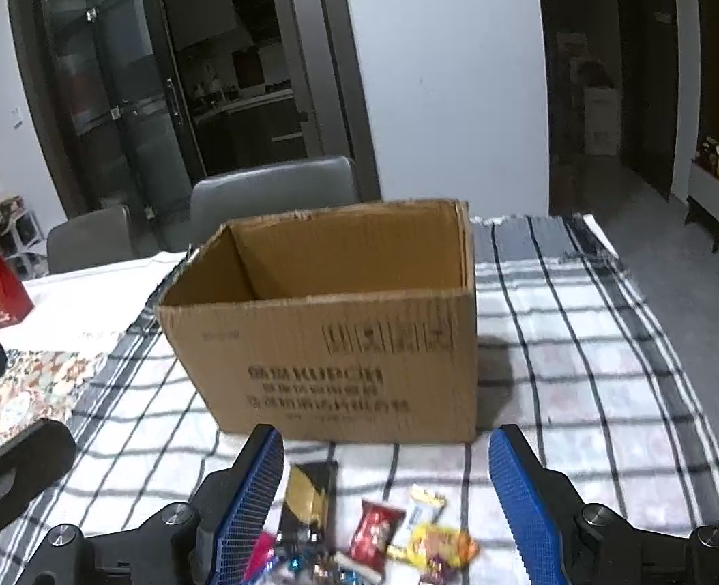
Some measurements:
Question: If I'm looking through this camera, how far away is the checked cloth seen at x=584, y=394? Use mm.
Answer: From where the picture was taken, the checked cloth seen at x=584, y=394 is about 332 millimeters away.

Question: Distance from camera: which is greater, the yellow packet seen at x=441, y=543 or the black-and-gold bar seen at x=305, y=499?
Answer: In terms of distance to the camera, between the yellow packet seen at x=441, y=543 and the black-and-gold bar seen at x=305, y=499 the larger belongs to the black-and-gold bar.

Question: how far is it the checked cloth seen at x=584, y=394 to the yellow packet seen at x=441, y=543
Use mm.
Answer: The distance separating the checked cloth seen at x=584, y=394 and the yellow packet seen at x=441, y=543 is roughly 192 millimeters.

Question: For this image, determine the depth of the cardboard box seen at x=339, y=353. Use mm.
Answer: The distance between the camera and the cardboard box seen at x=339, y=353 comes out to 277 millimeters.

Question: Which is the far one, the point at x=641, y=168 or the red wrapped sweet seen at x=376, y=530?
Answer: In this photo, of the point at x=641, y=168 and the red wrapped sweet seen at x=376, y=530, the more distant one is the point at x=641, y=168.

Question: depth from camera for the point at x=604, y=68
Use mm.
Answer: The point at x=604, y=68 appears at a camera distance of 2624 millimeters.

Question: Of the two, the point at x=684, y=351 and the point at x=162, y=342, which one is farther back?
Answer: Out of the point at x=684, y=351 and the point at x=162, y=342, the one further from the camera is the point at x=684, y=351.

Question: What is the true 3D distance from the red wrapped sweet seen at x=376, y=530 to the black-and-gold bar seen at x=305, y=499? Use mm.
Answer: distance from the red wrapped sweet seen at x=376, y=530 to the black-and-gold bar seen at x=305, y=499 is roughly 60 millimeters

